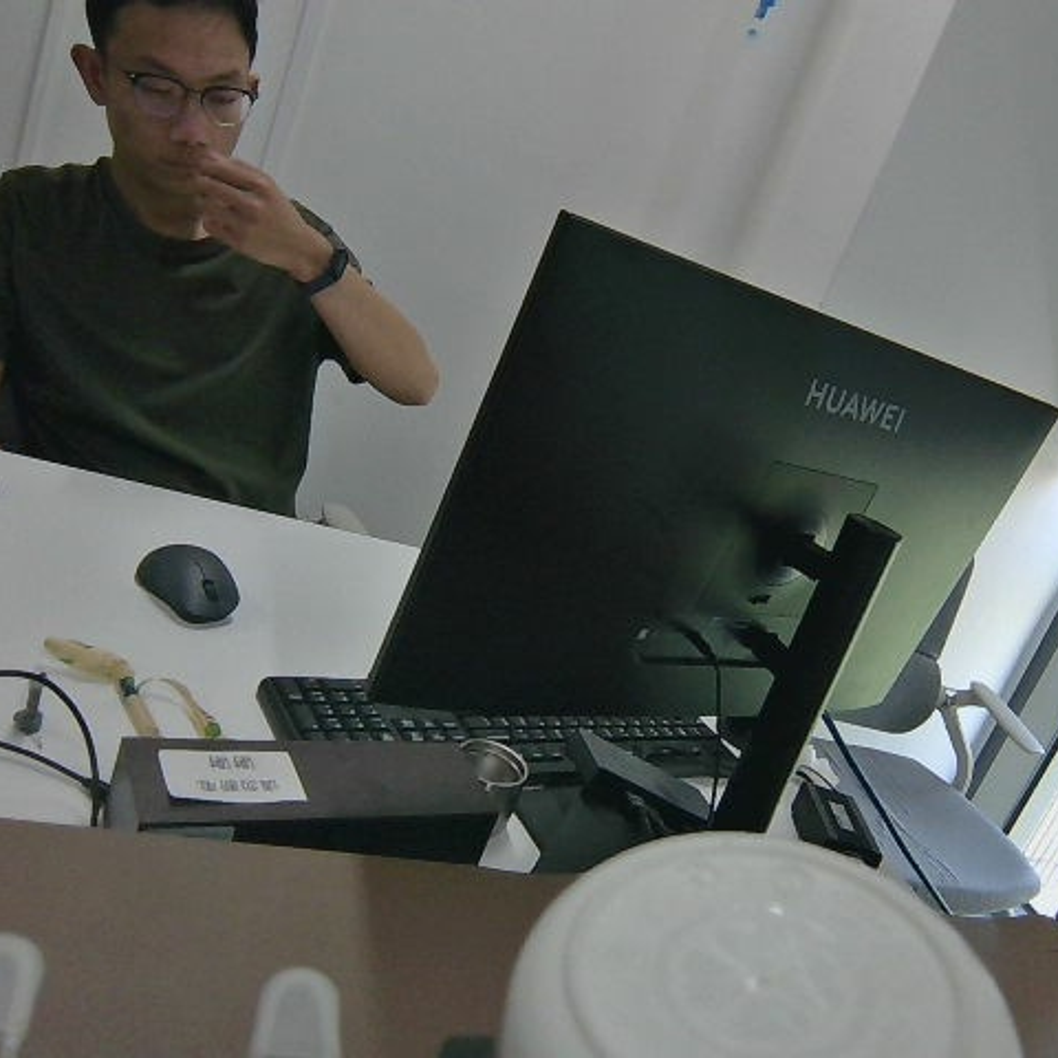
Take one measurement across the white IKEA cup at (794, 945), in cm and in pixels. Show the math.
Actual size ≈ 7.3 cm
Endpoints: (525, 945), (964, 945)
Size in the image = 964 - 525 = 439 px
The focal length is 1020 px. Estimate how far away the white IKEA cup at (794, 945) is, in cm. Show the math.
Distance = focal length · actual size / size in the image = 1020 · 7.3 / 439 = 17.0 cm
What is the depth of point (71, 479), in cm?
104.9
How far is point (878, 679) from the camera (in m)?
0.93
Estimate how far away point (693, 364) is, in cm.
60.9
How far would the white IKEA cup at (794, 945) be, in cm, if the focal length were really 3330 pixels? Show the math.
Distance = focal length · actual size / size in the image = 3330 · 7.3 / 439 = 55.4 cm
